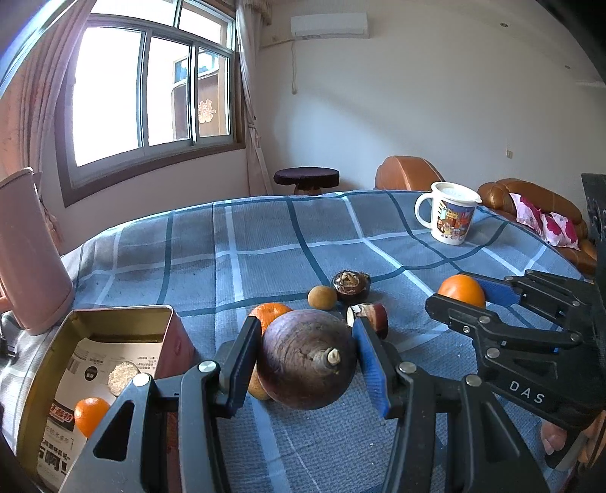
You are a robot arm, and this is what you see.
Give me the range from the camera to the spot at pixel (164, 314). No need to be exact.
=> 17 cm
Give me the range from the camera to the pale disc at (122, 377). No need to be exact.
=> 12 cm
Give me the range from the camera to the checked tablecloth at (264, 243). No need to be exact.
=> 34 cm
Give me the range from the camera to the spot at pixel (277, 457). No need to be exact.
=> 11 cm
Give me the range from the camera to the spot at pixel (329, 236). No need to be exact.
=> 37 cm
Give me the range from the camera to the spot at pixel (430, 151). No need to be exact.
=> 204 cm
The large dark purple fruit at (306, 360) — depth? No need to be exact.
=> 9 cm
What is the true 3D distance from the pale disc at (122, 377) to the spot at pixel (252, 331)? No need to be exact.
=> 13 cm
